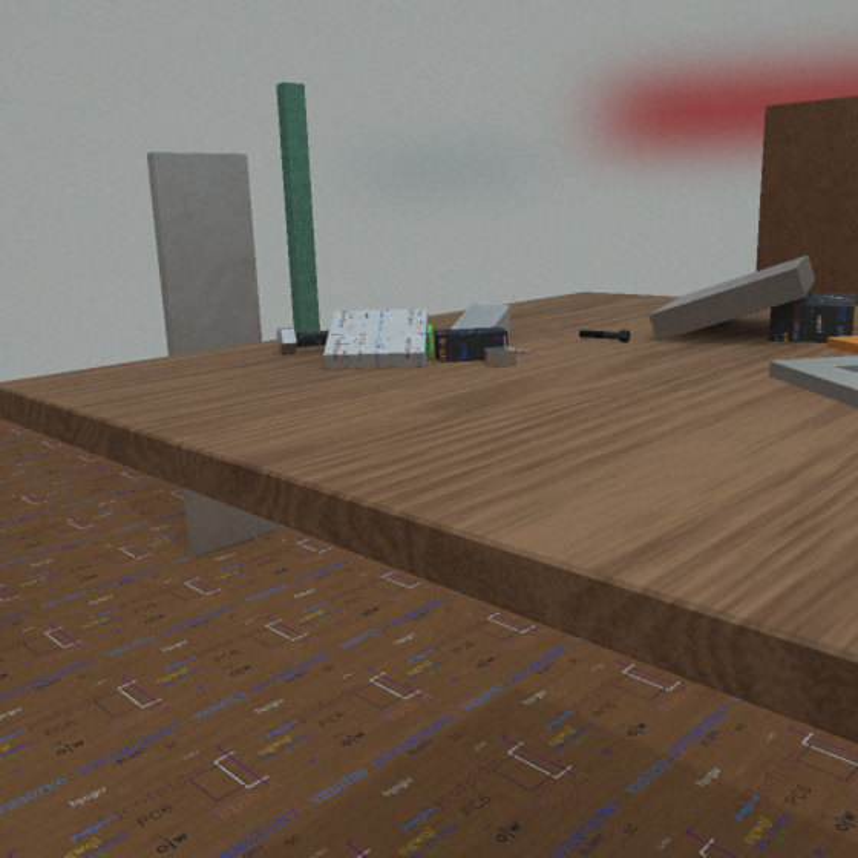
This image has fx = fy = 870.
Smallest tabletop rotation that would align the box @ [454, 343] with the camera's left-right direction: 7 deg
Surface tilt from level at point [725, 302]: 90 deg
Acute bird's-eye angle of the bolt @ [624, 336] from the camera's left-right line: 33 deg
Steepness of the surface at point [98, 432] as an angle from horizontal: 90 deg
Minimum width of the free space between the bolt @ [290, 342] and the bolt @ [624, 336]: 24.2 centimeters
